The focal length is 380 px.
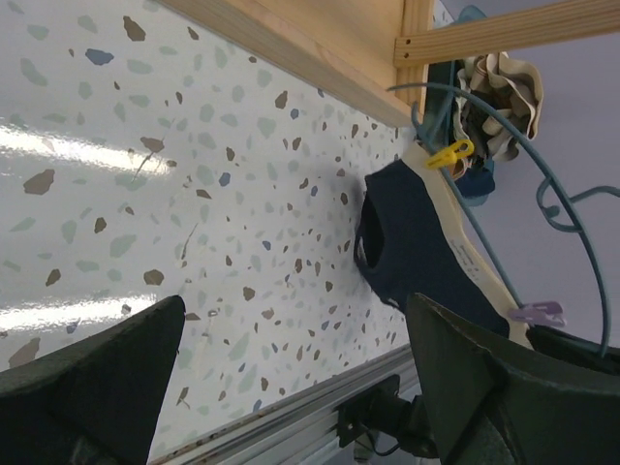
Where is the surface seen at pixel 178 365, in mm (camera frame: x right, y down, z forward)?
(-131, 124, 357)

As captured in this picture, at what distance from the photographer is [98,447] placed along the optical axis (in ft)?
0.285

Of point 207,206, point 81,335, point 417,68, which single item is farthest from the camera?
point 417,68

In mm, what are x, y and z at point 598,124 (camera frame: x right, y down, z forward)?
(548, -216, 725)

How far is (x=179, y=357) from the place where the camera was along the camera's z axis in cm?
35.8

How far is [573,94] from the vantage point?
0.749 metres

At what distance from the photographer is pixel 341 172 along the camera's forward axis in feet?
1.777

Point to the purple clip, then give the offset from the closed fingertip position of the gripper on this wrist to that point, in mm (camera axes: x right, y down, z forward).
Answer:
[536, 313], offset (245, 59, 255)

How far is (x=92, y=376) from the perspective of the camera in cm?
8.5

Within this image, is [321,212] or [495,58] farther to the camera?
[495,58]

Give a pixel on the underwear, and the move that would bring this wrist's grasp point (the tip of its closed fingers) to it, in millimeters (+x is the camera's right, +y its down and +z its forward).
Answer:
[412, 242], offset (130, -15, 333)

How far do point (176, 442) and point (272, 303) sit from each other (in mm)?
171

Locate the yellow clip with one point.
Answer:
[446, 153]

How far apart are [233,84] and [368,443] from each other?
615 millimetres

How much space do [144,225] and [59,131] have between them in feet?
0.304

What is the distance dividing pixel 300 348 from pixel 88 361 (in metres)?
0.438

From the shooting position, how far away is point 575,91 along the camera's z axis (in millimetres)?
747

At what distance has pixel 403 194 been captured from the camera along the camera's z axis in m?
0.474

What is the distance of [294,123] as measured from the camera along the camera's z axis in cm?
45.5

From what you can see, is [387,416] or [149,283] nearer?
[149,283]
